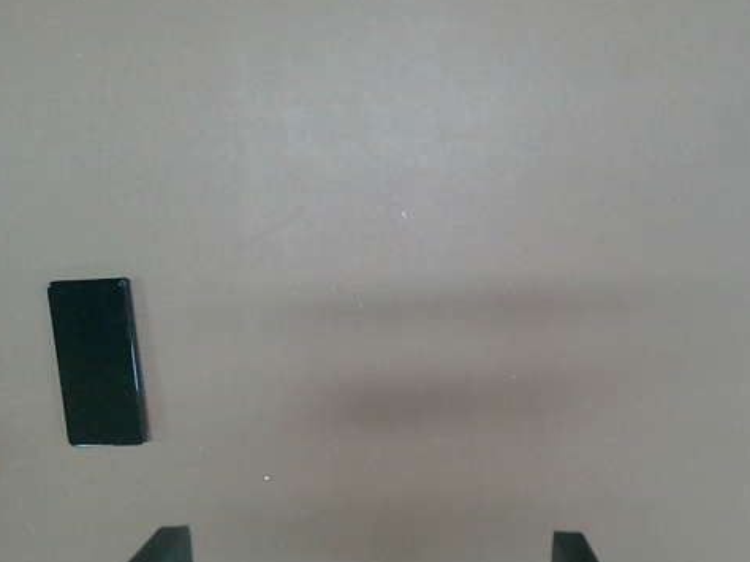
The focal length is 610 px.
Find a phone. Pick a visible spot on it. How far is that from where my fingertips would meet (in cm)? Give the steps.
Where the fingertips would meet: at (378, 545), depth ~ 16.4 cm
Phone: at (100, 363), depth ~ 55.7 cm
Ahead = object depth - fingertip depth = 55.7 - 16.4 = 39.3 cm
Right of the fingertips ~ -28.0 cm
Down from the fingertips ~ -2.2 cm
Total distance = sqrt(ahead**2 + right**2 + down**2) = sqrt(39.3**2 + (-28.0)**2 + (-2.2)**2) = 48.3 cm
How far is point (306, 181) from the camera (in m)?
0.535
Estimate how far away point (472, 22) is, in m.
0.511
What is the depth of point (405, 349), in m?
0.563
